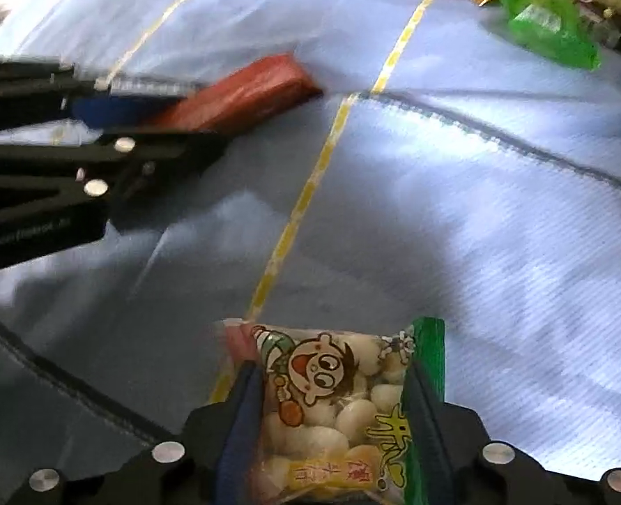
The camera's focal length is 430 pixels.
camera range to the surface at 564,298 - 0.145 metres
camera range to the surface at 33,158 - 0.112 metres
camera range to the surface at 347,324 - 0.153 metres
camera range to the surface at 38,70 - 0.151 metres
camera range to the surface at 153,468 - 0.071 metres
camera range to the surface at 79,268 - 0.178 metres
